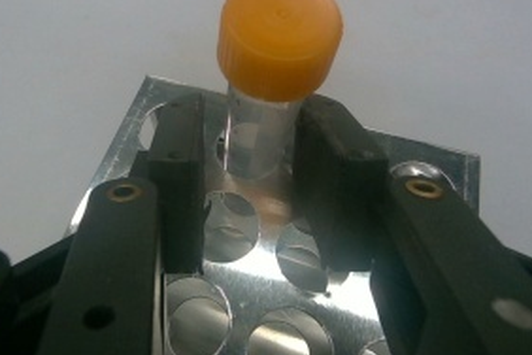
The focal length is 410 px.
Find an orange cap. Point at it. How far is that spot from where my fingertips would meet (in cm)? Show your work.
Where the fingertips would meet: pixel (252, 156), depth ≈ 11.2 cm
Orange cap: pixel (280, 16), depth ≈ 6.8 cm
Ahead = object depth - fingertip depth = 6.8 - 11.2 = -4.4 cm
Right of the fingertips ≈ 0.1 cm
Down from the fingertips ≈ -2.6 cm
Total distance = √(ahead² + right² + down²) = √((-4.4)² + 0.1² + (-2.6)²) = 5.1 cm
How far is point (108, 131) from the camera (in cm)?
20.6
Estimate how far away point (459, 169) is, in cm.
10.7
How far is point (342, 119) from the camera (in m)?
0.085
